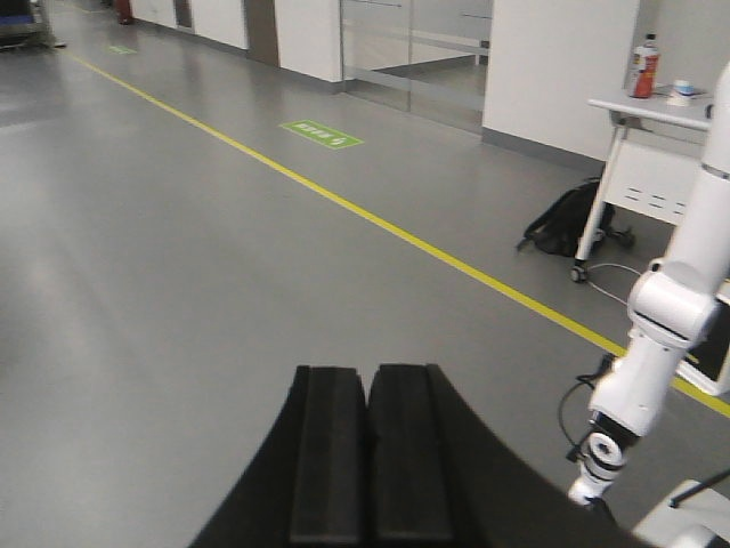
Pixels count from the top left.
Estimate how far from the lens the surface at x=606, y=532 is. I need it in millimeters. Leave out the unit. 70
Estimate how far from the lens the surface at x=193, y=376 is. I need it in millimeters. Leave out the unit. 1782
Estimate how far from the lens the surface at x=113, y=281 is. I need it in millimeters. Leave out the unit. 2278
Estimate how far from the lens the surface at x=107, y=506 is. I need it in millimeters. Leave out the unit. 1367
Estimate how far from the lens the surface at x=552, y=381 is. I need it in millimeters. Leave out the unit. 1788
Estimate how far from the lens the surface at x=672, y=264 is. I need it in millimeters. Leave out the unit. 760
